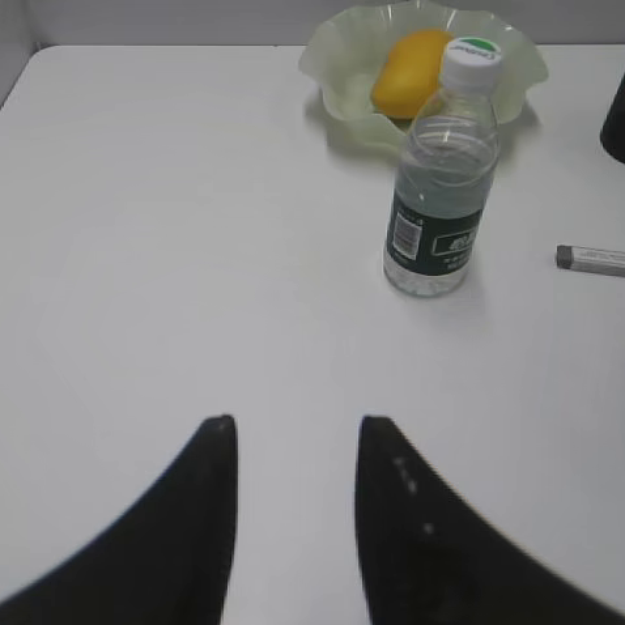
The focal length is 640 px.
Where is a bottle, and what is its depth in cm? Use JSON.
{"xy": [451, 153], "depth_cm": 36.9}
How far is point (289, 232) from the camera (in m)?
0.50
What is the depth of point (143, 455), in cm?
37.7
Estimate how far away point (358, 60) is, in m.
0.62
